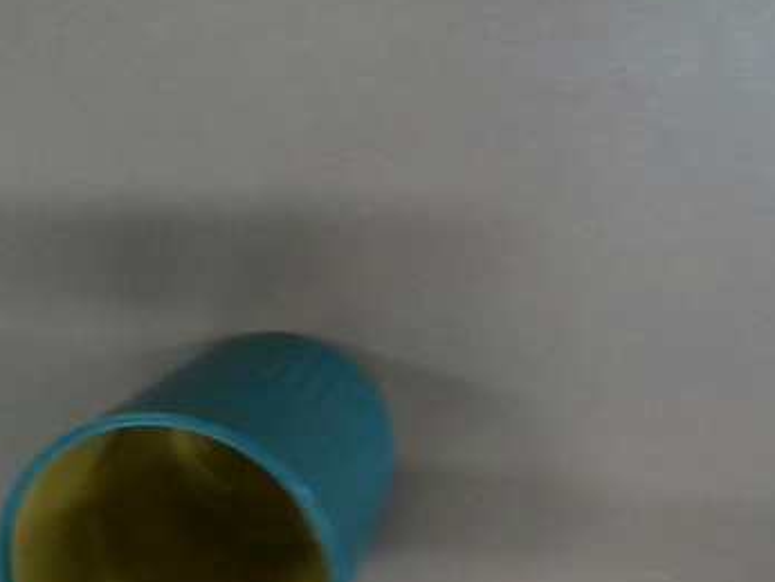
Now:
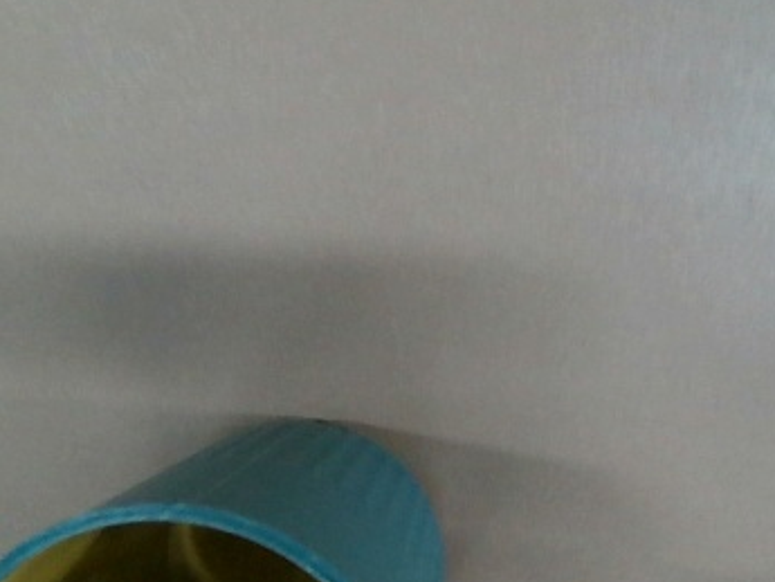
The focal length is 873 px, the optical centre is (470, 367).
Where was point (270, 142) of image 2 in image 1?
[218, 55]
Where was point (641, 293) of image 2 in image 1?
[536, 168]
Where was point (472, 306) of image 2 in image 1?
[397, 187]
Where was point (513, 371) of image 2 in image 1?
[434, 241]
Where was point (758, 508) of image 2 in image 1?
[642, 346]
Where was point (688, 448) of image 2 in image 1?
[582, 298]
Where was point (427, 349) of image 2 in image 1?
[362, 226]
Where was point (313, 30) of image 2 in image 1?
out of view
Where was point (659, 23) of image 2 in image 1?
out of view
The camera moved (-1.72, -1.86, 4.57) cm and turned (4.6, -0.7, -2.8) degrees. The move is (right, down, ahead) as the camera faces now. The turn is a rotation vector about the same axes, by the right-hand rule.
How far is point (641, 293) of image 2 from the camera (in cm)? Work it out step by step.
In image 1: (536, 168)
Lens distortion: small
With the camera's turn undone = (536, 168) rotated by (-4.6, 0.7, 2.8) degrees = (554, 244)
Disparity in x = 554 - 641 = -87 px
Pixels from centre = 554 - 470 = 84 px
Depth = (focal length * move right - pixels from centre * move ahead) / disparity = (873 * (-1.72) - 84 * 4.57) / (-87) = (-1501.56 - 383.88) / (-87) = -1885.44 / (-87) = 21.7 cm
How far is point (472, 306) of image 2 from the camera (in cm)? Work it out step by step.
In image 1: (397, 187)
Lens distortion: small
With the camera's turn undone = (397, 187) rotated by (-4.6, 0.7, 2.8) degrees = (416, 256)
Disparity in x = 416 - 472 = -56 px
Pixels from centre = 416 - 470 = -54 px
Depth = (focal length * move right - pixels from centre * move ahead) / disparity = (873 * (-1.72) - (-54) * 4.57) / (-56) = (-1501.56 - (-246.78)) / (-56) = -1254.78 / (-56) = 22.4 cm
